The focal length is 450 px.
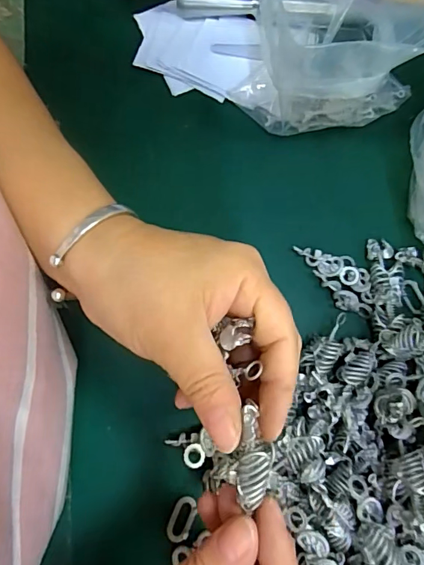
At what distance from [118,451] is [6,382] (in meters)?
0.106

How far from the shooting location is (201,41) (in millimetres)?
323

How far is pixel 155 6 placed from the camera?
336 millimetres

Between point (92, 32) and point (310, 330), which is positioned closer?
point (310, 330)

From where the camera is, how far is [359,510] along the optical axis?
0.803ft

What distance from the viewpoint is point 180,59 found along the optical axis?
0.322 m

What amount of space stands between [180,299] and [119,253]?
0.032m

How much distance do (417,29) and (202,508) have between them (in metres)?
0.303

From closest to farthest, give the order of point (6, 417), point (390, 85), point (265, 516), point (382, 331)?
point (265, 516) < point (6, 417) < point (382, 331) < point (390, 85)

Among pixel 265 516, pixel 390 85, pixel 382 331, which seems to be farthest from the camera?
pixel 390 85

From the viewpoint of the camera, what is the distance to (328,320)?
11.70 inches

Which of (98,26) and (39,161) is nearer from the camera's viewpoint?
(39,161)

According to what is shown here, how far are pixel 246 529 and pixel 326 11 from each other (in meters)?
0.294

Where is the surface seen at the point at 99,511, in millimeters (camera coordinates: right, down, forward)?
(-67, 136, 281)

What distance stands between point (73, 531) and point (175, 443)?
0.079m

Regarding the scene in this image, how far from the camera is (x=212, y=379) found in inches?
7.40

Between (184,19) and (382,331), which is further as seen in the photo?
(184,19)

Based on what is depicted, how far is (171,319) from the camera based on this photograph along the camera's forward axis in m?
0.184

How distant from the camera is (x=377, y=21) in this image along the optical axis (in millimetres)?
274

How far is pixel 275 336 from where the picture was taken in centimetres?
19.2

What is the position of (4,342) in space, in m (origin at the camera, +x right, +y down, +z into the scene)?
(-0.089, 0.026, 0.200)

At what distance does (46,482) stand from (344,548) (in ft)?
0.522

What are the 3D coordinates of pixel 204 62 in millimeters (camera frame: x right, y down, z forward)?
(-5, -163, 320)
